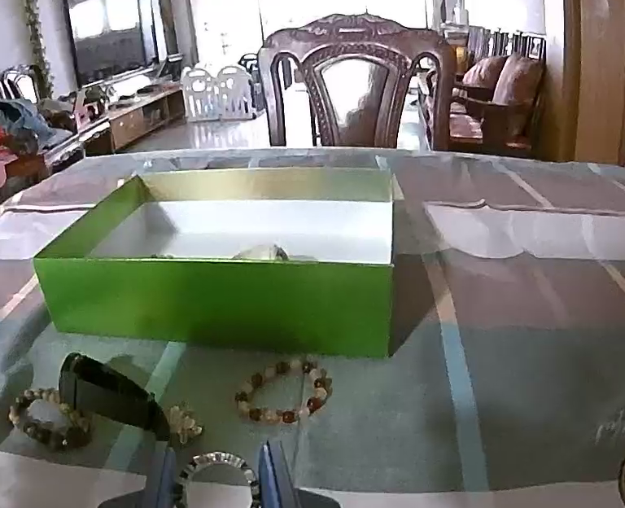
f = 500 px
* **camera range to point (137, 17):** 4.8m
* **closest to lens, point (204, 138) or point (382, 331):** Point (382, 331)
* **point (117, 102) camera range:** 4.1m
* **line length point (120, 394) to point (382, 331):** 0.2m
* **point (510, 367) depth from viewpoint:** 0.3m
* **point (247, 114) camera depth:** 4.9m
